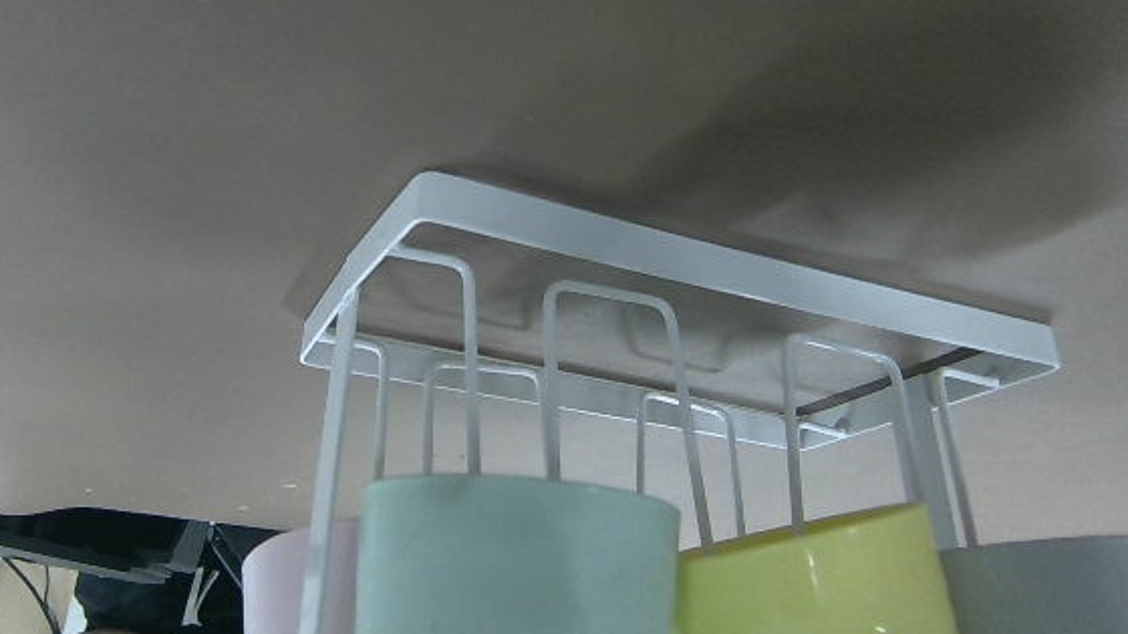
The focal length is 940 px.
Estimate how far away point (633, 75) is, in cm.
20.5
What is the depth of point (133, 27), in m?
0.199
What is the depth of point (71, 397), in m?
0.450
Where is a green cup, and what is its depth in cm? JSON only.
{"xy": [482, 568], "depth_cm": 18.5}
